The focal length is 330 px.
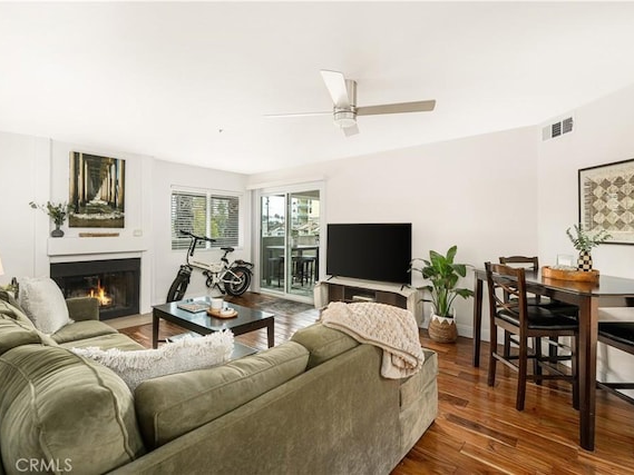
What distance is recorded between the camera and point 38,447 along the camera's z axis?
0.66 m

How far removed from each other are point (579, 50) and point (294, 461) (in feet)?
8.89

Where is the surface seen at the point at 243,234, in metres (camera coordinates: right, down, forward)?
(-1.43, -0.06, 6.34)

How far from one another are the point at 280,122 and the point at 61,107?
195cm

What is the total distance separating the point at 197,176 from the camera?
18.3 feet

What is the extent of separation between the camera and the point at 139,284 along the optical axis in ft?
15.5

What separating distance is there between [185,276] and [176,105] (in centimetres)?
299

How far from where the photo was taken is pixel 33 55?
2056 millimetres

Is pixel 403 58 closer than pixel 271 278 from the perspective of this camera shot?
Yes

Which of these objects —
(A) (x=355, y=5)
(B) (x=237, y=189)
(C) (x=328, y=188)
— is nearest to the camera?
(A) (x=355, y=5)

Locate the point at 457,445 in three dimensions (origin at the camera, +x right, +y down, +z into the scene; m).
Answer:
(0.82, 1.22, 1.93)

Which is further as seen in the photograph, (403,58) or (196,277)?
(196,277)

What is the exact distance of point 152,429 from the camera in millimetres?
828

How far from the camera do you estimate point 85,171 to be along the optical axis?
167 inches

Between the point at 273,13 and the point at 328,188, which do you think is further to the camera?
the point at 328,188

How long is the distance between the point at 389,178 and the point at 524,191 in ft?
5.25

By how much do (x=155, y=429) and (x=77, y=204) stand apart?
14.4ft

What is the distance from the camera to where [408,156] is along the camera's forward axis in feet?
14.1

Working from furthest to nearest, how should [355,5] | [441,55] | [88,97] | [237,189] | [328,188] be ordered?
[237,189] → [328,188] → [88,97] → [441,55] → [355,5]

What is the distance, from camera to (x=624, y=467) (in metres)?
1.76

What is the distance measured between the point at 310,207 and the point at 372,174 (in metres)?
1.33

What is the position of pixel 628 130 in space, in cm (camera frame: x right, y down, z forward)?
(231, -79, 246)

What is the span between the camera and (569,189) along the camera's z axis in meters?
2.98
